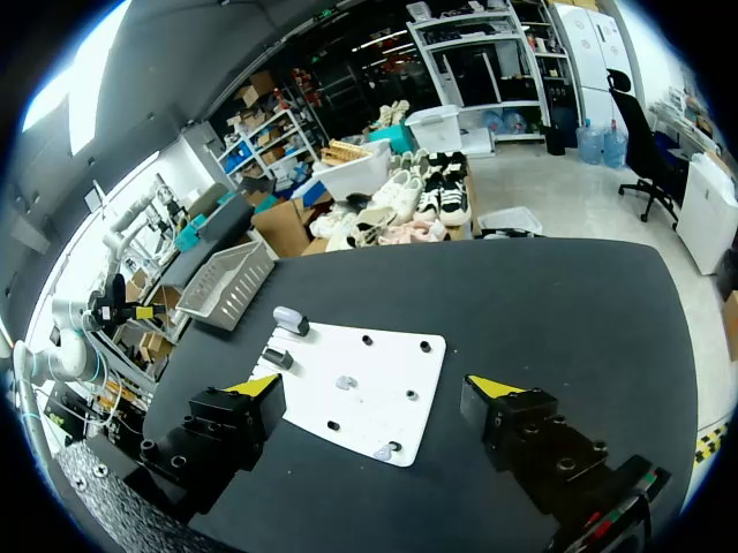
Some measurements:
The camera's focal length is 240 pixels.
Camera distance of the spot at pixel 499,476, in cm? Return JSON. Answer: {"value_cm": 15.7}
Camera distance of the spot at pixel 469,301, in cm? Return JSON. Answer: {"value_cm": 30.7}
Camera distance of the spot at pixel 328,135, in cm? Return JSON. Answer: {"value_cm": 320.8}
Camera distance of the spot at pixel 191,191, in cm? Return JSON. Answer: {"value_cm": 319.2}
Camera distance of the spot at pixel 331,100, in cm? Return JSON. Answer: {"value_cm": 291.9}
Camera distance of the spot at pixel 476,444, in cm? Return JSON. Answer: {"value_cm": 19.0}
